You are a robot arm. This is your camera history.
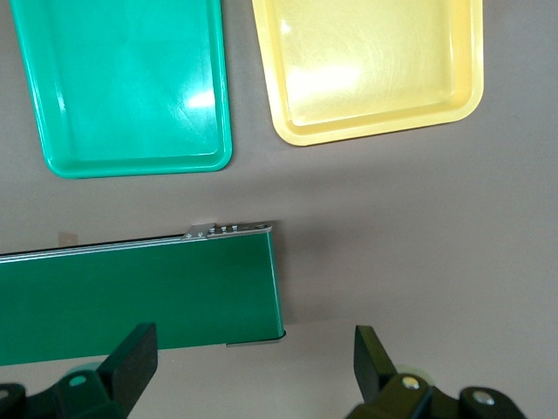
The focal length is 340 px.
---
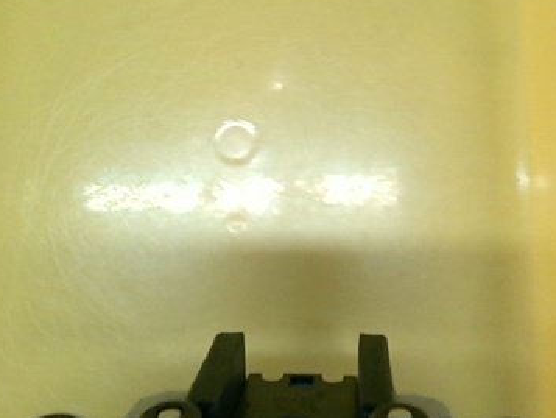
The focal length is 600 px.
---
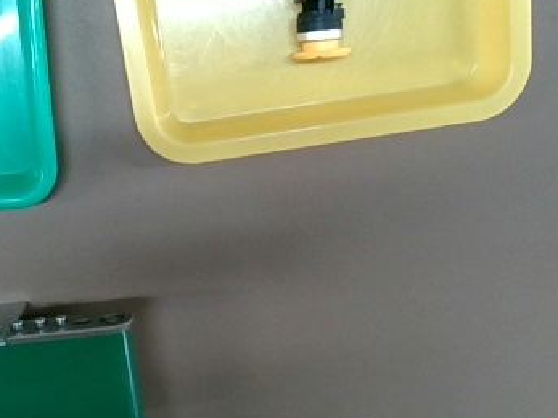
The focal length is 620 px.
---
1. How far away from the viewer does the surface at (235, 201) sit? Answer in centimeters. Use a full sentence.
In this image, the depth of the surface at (235, 201) is roughly 45.6 cm.
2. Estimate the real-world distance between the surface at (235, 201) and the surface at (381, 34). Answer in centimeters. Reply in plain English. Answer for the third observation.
Straight-line distance, the surface at (235, 201) to the surface at (381, 34): 15.5 cm.
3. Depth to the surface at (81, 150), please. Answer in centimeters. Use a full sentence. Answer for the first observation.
From where the picture was taken, the surface at (81, 150) is about 46.7 cm away.
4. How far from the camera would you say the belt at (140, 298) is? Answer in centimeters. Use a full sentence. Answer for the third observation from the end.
The belt at (140, 298) lies at roughly 44.4 cm from the camera.
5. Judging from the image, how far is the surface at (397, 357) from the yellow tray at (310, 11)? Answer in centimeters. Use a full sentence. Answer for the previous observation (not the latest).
Taking depth into account, the surface at (397, 357) and the yellow tray at (310, 11) are 13.4 cm apart.
